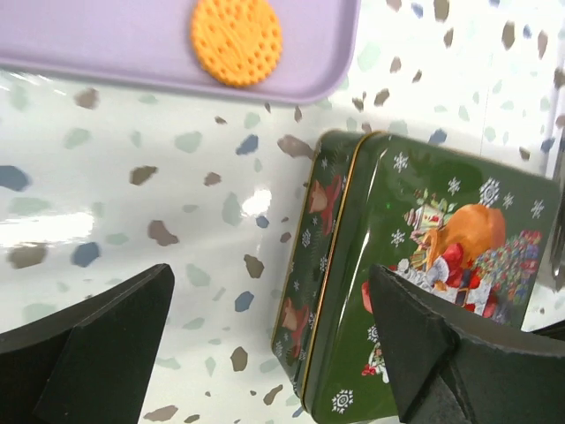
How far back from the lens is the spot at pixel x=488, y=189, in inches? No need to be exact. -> It's 8 inches away.
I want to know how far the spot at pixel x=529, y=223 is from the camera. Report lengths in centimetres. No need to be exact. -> 23 centimetres from the camera.
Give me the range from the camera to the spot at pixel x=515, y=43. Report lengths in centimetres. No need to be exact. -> Roughly 27 centimetres.
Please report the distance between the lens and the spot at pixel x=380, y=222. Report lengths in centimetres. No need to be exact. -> 18 centimetres.
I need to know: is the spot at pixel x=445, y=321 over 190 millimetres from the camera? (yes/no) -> no
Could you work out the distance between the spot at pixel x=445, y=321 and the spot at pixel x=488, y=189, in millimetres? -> It comes to 151 millimetres.
